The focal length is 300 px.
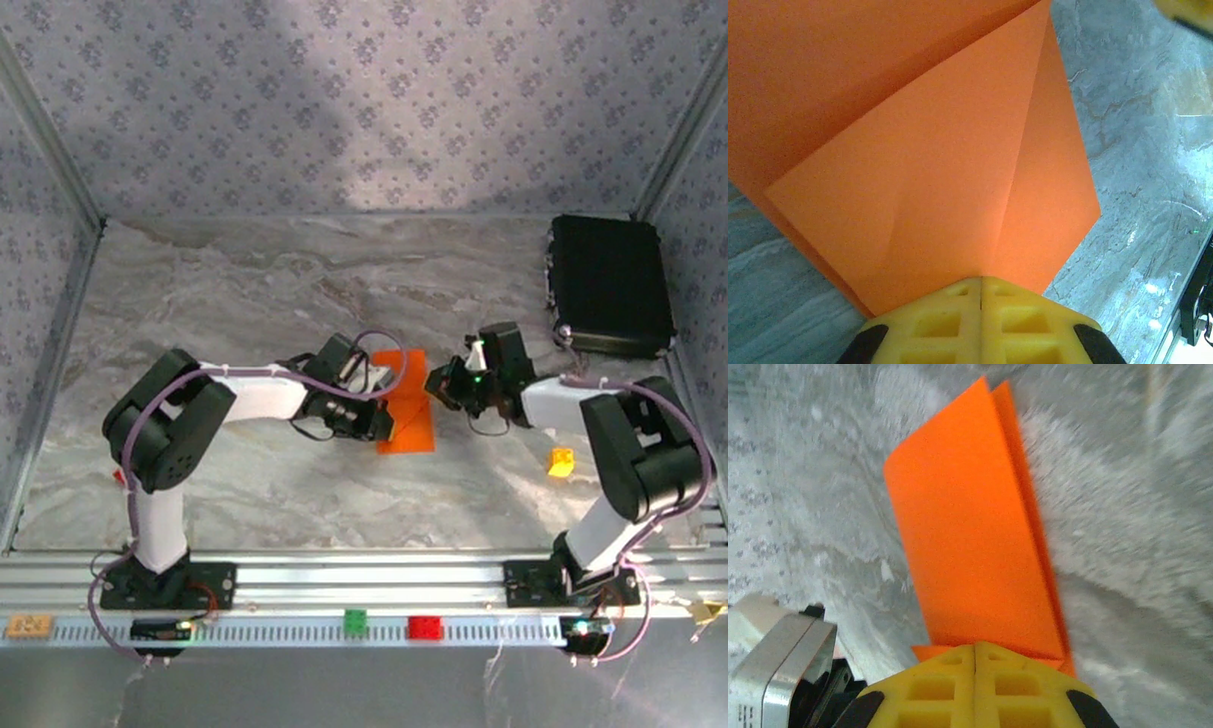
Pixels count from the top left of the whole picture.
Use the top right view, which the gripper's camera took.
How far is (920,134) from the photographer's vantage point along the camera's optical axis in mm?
71

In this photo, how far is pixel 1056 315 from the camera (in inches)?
2.60

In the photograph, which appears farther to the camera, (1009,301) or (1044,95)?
(1044,95)

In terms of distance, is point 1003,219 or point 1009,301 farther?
point 1003,219

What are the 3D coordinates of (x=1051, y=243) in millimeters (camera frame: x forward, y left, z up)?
(115, -30, -23)

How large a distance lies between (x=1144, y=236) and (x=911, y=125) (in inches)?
6.80

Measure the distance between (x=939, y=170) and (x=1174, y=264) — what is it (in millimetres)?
244

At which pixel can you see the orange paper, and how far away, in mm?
[932,175], 75 mm

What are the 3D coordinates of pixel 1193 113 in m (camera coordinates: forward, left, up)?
(0.206, -0.153, 0.048)

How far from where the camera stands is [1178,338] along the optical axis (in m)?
0.280

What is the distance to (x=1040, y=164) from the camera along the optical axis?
103 mm

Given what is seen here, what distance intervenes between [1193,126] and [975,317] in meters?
0.226

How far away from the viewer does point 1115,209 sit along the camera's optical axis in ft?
0.493

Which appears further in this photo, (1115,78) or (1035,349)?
(1115,78)

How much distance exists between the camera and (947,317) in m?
0.070

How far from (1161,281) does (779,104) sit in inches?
10.09

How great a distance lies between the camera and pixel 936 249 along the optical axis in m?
0.079

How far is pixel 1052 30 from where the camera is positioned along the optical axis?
97mm
